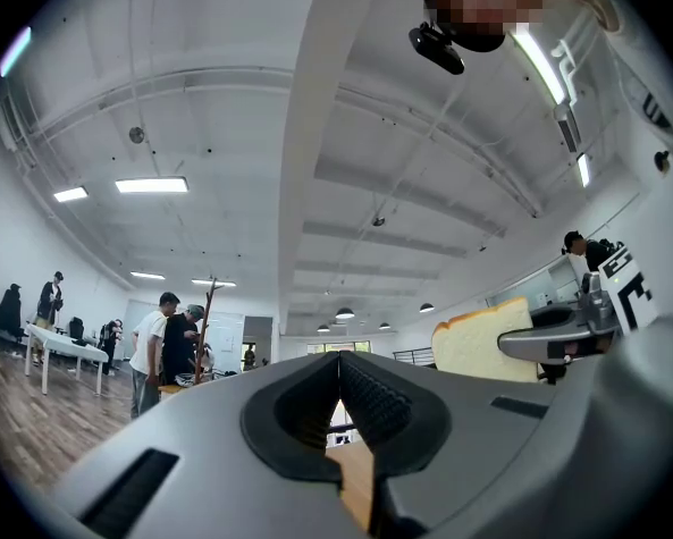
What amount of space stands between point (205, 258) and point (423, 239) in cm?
651.5

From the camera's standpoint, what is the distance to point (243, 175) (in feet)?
8.321

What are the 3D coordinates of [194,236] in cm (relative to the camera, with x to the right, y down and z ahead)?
(-364.4, -84.9, 365.8)

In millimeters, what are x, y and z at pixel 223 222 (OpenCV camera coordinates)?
(-2583, -1062, 3441)

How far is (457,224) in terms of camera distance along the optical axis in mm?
3982

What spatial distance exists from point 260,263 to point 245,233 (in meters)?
1.441

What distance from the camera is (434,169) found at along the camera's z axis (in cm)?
256.4

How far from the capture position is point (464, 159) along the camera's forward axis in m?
2.081

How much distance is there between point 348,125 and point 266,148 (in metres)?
1.265

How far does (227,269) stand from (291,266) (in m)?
4.356

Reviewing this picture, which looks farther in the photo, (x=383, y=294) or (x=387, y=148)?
(x=383, y=294)

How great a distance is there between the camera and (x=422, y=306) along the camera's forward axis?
5.737m

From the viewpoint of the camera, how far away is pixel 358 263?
545.9 cm

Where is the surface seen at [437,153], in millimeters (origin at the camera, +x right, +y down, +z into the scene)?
(1667, -1931, 2280)

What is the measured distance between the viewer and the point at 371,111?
159.3 cm

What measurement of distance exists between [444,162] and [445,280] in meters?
5.204

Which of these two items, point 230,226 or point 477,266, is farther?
point 477,266

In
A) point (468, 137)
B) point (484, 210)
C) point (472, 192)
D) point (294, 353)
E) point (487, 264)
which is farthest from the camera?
point (294, 353)

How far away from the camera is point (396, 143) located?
219.8 cm

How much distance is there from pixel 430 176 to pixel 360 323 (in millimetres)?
6380

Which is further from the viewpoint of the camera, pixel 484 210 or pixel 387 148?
pixel 484 210

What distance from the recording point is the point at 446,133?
171.9 centimetres

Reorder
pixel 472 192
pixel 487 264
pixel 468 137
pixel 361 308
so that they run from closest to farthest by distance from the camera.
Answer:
pixel 468 137 → pixel 472 192 → pixel 487 264 → pixel 361 308
